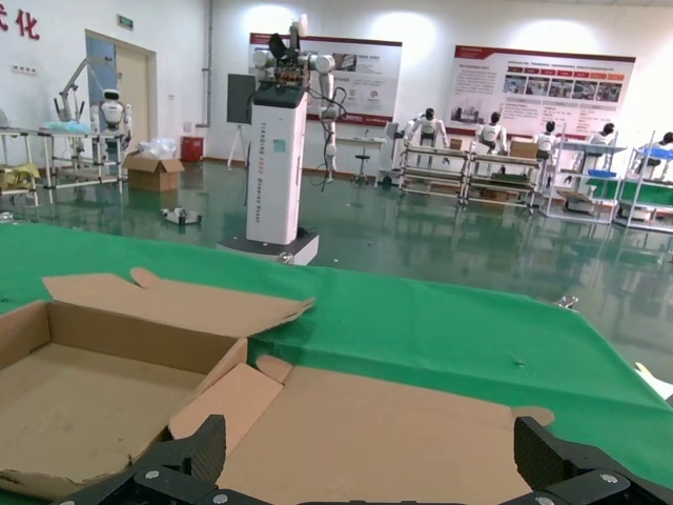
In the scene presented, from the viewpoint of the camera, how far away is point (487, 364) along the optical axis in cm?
53.1

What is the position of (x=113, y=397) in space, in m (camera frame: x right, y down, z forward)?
(-0.219, 0.138, 0.396)

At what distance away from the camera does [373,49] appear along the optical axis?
6219mm

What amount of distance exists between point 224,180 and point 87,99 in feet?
6.436

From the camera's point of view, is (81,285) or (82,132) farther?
(82,132)

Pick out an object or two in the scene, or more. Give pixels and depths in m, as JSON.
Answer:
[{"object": "lid", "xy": [400, 431], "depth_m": 0.384}]

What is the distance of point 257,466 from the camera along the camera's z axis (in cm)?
30.8

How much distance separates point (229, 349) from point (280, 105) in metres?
2.217

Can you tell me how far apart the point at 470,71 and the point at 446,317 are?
21.135 feet

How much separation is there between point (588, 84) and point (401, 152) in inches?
111.44

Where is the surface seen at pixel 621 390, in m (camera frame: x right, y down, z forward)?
(0.349, 0.168, 0.502)

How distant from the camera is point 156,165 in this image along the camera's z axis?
498.8 centimetres

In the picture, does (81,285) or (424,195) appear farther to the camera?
(424,195)

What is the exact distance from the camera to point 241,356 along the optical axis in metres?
0.425

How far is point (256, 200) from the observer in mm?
2647

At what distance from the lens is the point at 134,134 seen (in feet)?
19.560

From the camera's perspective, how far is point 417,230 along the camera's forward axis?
4411mm
